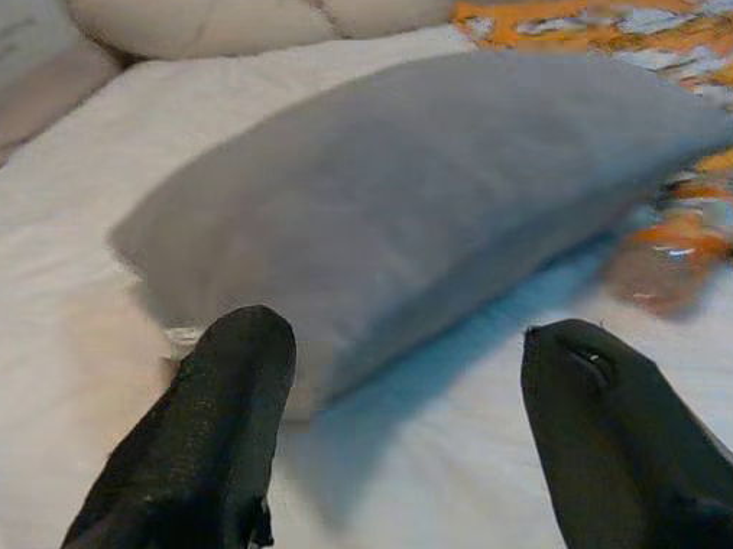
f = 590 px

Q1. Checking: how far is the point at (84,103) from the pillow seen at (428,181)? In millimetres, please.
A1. 865 mm

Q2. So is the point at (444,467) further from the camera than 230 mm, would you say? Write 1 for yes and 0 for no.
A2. 1

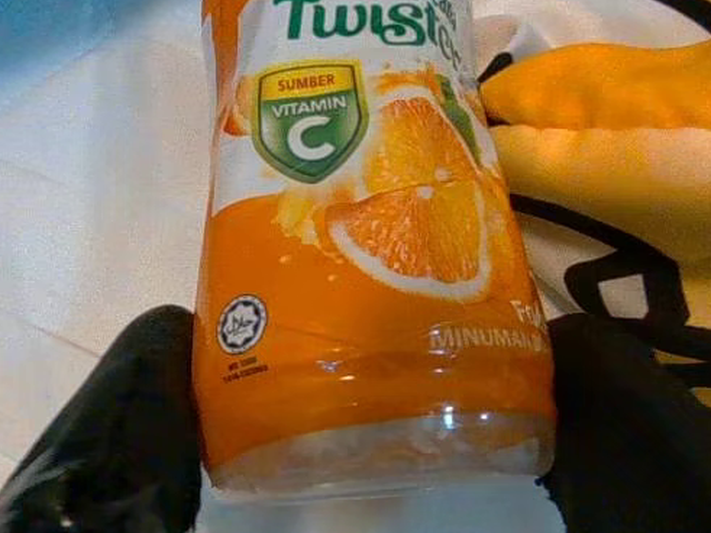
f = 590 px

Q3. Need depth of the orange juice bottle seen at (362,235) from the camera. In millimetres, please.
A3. 77 mm

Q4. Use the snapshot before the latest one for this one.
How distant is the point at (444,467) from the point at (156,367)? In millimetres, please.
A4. 210 mm

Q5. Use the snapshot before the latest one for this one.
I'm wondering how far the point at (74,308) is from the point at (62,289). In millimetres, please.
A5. 36 mm

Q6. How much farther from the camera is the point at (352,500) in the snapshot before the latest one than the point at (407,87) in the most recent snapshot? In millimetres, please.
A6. 227 mm

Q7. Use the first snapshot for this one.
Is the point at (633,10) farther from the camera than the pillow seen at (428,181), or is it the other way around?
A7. the point at (633,10)

